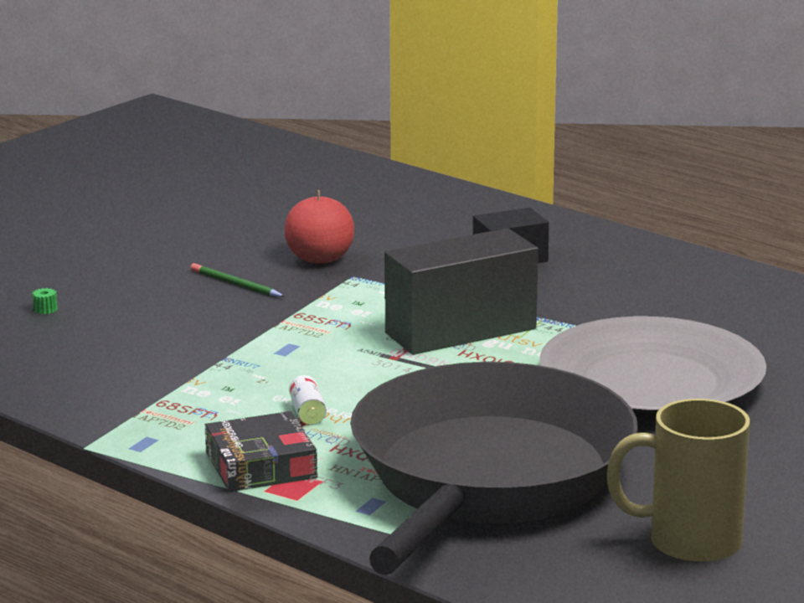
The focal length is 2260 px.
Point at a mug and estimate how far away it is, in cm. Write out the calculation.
Location: (692, 478)
Edge pixels: (671, 555), (681, 400)
Apparent size = √((681 - 671)² + (555 - 400)²) = 155 px
True size ≈ 12.2 cm
Depth = focal length × true size / apparent size = 2260 × 12.2 / 155 = 177.9 cm
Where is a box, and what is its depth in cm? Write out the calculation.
Location: (260, 450)
Edge pixels: (210, 458), (313, 443)
Apparent size = √((313 - 210)² + (458 - 443)²) = 104 px
True size ≈ 8.9 cm
Depth = focal length × true size / apparent size = 2260 × 8.9 / 104 = 193.4 cm
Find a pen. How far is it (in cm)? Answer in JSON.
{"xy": [235, 280], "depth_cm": 228.2}
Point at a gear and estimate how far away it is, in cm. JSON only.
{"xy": [44, 301], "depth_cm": 221.6}
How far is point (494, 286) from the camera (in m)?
2.140
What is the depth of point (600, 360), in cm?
210.2
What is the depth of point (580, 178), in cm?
493.3
